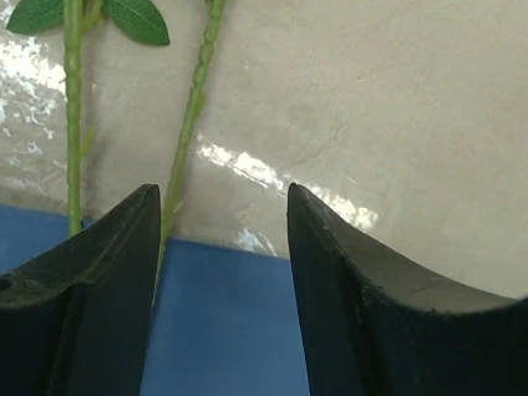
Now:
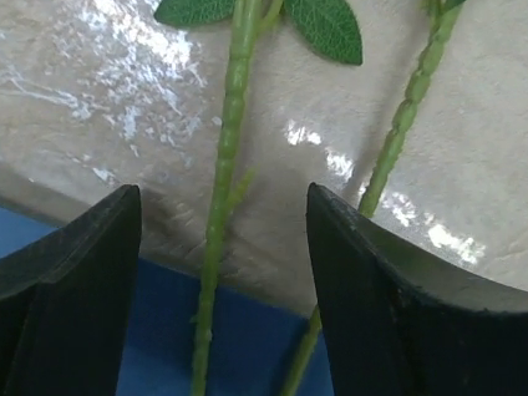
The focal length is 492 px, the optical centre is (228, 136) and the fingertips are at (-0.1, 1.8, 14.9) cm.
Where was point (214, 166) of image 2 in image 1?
[66, 132]
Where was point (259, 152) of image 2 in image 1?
[102, 118]
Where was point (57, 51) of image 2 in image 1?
out of view
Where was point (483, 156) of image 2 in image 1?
[268, 97]
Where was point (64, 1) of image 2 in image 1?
out of view
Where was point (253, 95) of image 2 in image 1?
[92, 76]
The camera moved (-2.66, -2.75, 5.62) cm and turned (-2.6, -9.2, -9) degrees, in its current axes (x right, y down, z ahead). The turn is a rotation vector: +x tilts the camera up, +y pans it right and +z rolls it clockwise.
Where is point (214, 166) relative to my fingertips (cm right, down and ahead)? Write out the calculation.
Same point in image 1: (66, 132)
Lens distortion: small
Without the rotation = (66, 132) rotated by (2.6, 9.2, 9) degrees = (153, 92)
Shift in y = 92 − 166 = -74 px
Pixels from centre = 92 − 136 = -44 px
Depth = (focal length × move down − pixels from centre × move ahead) / shift = (492 × (-2.75) − (-44) × 5.62) / (-74) = (-1353 − (-247.28)) / (-74) = -1105.72 / (-74) = 14.9 cm
Right of the camera = (x − centre x) × depth / focal length = (214 − 228) × 14.9 / 492 = -0.4 cm
Down from the camera = (y − centre y) × depth / focal length = (166 − 136) × 14.9 / 492 = 0.9 cm
Offset = (right, down, depth) − fingertips = (-0.4, 0.9, 14.9) − (-0.1, 1.8, 14.9) = (-0.3, -0.9, 0.0) cm
Would the fingertips close on that exact spot? maybe
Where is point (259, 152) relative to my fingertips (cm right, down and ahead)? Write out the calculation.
Same point in image 1: (102, 118)
Lens distortion: small
Without the rotation = (102, 118) rotated by (2.6, 9.2, 9) degrees = (189, 83)
Shift in x = 189 − 259 = -70 px
Pixels from centre = 189 − 228 = -39 px
Depth = (focal length × move right − pixels from centre × move ahead) / shift = (492 × (-2.66) − (-39) × 5.62) / (-70) = (-1308.72 − (-219.18)) / (-70) = -1089.54 / (-70) = 15.6 cm
Right of the camera = (x − centre x) × depth / focal length = (259 − 228) × 15.6 / 492 = 1.0 cm
Down from the camera = (y − centre y) × depth / focal length = (152 − 136) × 15.6 / 492 = 0.5 cm
Offset = (right, down, depth) − fingertips = (1.0, 0.5, 15.6) − (-0.1, 1.8, 14.9) = (1.1, -1.3, 0.7) cm
Would the fingertips close on that exact spot? maybe
